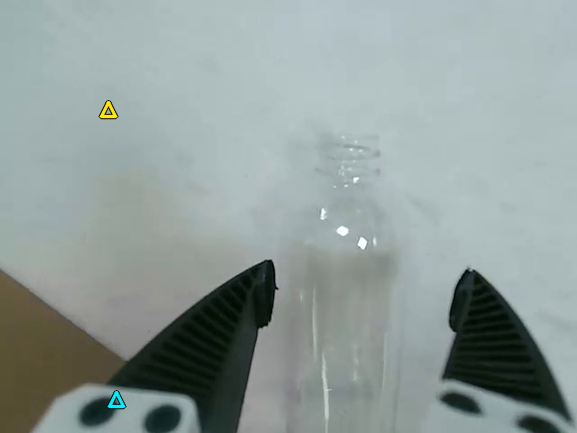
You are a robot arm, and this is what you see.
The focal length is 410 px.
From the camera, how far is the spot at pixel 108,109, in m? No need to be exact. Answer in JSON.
{"answer_m": 0.16}
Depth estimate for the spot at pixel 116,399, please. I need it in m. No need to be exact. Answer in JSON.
{"answer_m": 0.08}
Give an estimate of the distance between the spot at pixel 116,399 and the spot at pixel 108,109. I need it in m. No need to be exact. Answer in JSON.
{"answer_m": 0.12}
